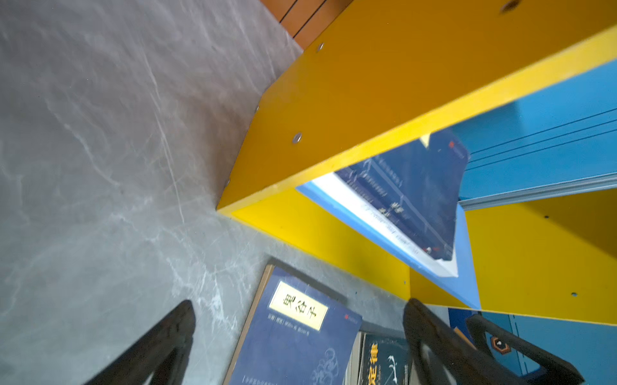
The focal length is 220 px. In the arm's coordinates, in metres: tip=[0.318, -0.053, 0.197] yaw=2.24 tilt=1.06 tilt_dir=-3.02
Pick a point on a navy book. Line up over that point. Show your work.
Navy book: at (300, 329)
Where the gripper would land: (176, 296)
Gap right in the image ≈ 0.154 m
Gap up in the image ≈ -0.044 m
Image right, in the arm's axes = (cos(yaw), sin(yaw)) = (cos(2.24), sin(2.24)) = (-0.620, 0.784)
Image up, in the arm's axes = (-sin(yaw), cos(yaw)) = (-0.784, -0.620)
Move = gap right × image right + gap up × image up = 0.154 × (-0.620, 0.784) + (-0.044) × (-0.784, -0.620) = (-0.061, 0.148) m
Goal = tip + move = (0.318, -0.053) + (-0.061, 0.148) = (0.257, 0.095) m
Distance to move = √((-0.061)² + 0.148²) = 0.160 m
Lined up already (within 0.02 m)? 0.160 ≥ 0.02, so no
